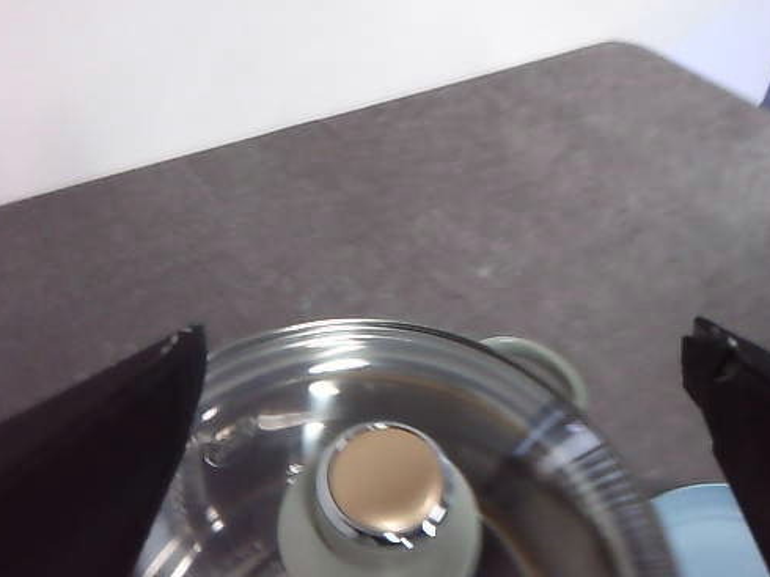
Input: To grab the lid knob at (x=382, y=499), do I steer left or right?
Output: left
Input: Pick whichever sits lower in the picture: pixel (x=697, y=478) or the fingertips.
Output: pixel (x=697, y=478)
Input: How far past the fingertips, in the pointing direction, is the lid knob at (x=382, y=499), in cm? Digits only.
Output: 7.5
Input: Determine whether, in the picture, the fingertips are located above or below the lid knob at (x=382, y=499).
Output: above
